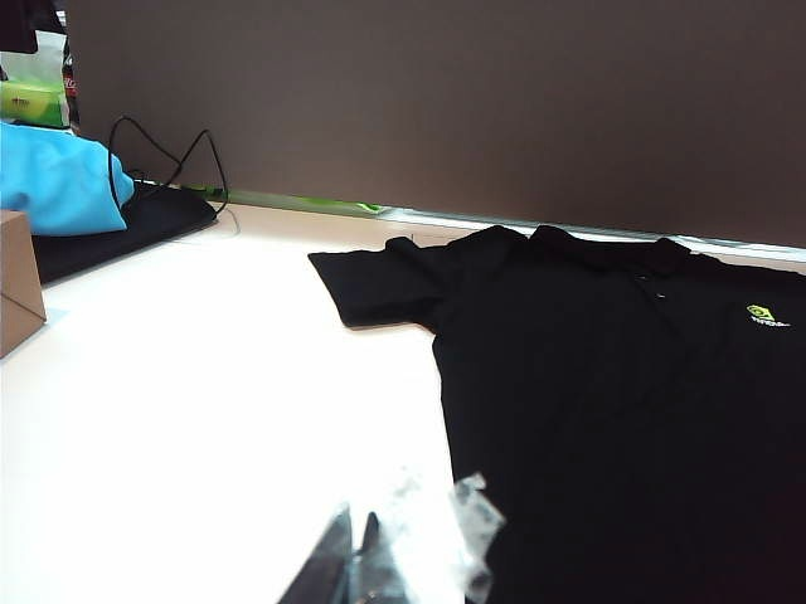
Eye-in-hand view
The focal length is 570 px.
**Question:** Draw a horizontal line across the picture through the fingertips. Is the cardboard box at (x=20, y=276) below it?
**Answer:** no

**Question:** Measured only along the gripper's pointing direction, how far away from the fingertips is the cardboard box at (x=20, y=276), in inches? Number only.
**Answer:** 12.1

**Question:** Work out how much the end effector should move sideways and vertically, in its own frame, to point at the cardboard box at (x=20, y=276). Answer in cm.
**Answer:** left 27.9, then down 10.5

